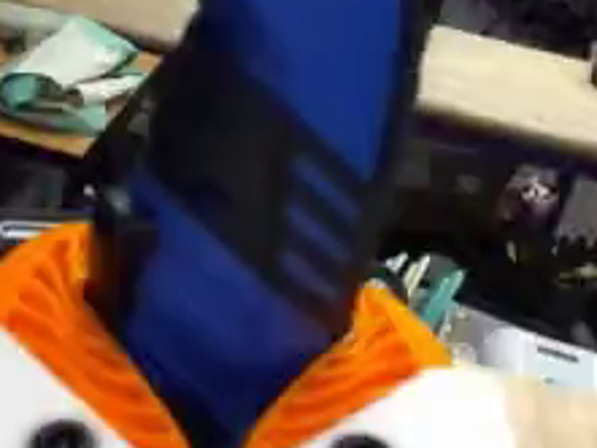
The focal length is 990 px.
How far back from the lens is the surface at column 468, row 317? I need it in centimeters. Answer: 109.5 centimeters.
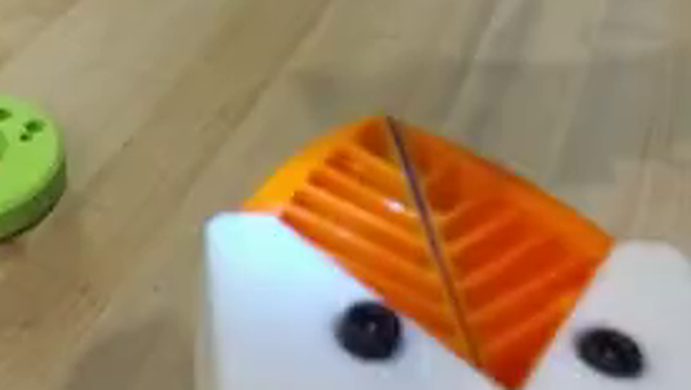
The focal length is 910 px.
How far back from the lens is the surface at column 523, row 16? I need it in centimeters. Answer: 56.1 centimeters.
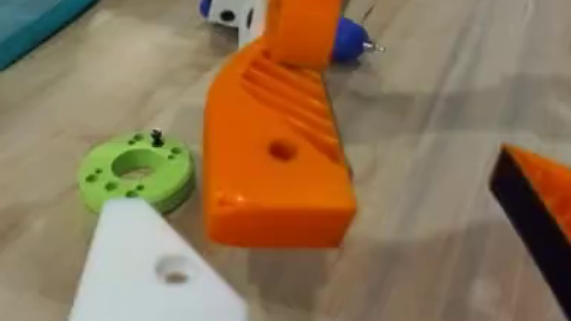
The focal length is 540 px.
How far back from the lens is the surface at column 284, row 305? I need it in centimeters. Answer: 34.3 centimeters.
